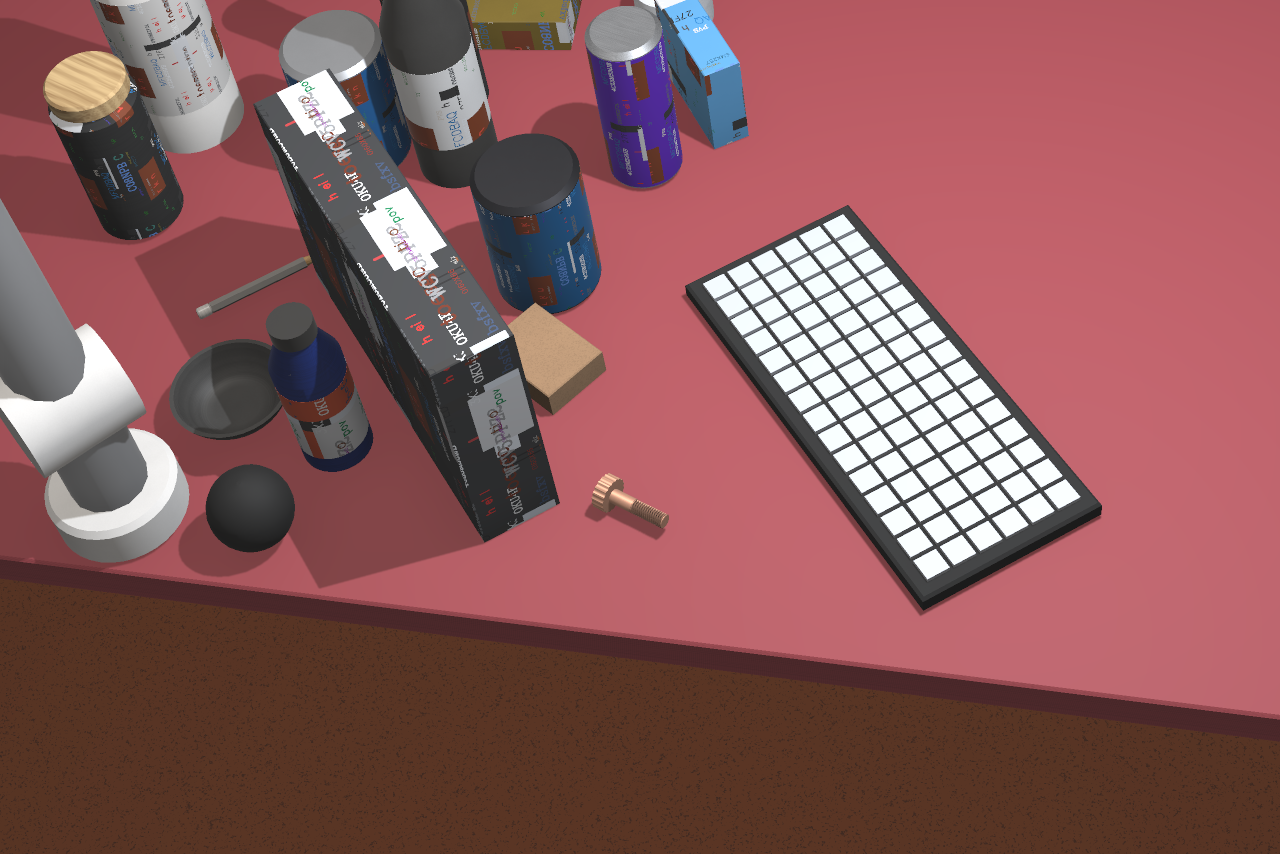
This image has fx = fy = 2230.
Which is nearest the camera out of the jar located at (113, 145) and pixel (718, 739)?
Answer:
the jar located at (113, 145)
Which is nearest the camera out of pixel (226, 69) and the bottle located at (316, 390)?
Answer:
the bottle located at (316, 390)
Which is nearest the camera out of the bolt located at (615, 496) and pixel (347, 725)?
Answer:
the bolt located at (615, 496)
What is the distance between the camera and the can located at (536, 222)?
Answer:
1.46 meters
